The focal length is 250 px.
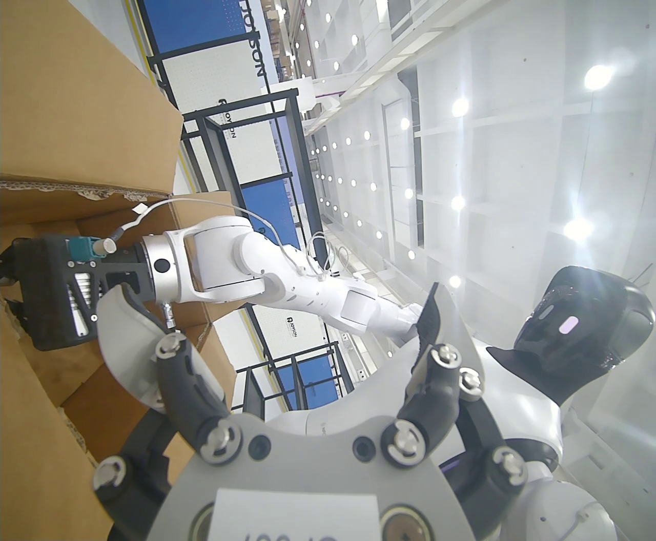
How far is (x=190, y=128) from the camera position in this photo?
8.173ft

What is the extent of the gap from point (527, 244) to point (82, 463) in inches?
223.80

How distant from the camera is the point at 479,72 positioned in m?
4.11

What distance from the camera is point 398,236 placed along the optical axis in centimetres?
717.7

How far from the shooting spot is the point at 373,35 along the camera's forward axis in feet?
17.52

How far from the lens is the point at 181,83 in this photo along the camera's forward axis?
2329mm

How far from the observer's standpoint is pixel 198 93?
2.39 m

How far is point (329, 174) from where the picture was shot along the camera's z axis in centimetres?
851.1

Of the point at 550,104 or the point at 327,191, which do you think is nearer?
the point at 550,104

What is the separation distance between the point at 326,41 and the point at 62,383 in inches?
369.34

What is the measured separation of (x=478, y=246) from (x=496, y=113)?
2450 millimetres

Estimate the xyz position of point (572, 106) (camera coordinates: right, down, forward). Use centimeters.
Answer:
(376.7, -244.9, 316.2)

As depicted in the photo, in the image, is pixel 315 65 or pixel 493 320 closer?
pixel 493 320

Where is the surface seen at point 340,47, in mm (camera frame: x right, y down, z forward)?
(729, -6138, 6320)

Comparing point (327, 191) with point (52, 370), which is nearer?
point (52, 370)

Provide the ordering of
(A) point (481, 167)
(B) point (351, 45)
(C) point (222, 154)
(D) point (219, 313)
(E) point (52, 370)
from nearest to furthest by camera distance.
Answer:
(E) point (52, 370) → (D) point (219, 313) → (C) point (222, 154) → (A) point (481, 167) → (B) point (351, 45)

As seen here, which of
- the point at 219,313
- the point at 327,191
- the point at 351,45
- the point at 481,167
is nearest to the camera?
the point at 219,313

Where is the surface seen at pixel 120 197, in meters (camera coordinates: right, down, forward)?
(-0.236, -0.094, 0.288)

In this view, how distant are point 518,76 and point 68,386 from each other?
5.96 meters

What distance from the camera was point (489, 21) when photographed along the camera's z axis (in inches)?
143.63

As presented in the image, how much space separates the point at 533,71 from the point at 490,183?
180.0 centimetres

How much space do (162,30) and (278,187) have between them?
181.4cm

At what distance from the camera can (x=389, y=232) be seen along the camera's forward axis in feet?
23.98
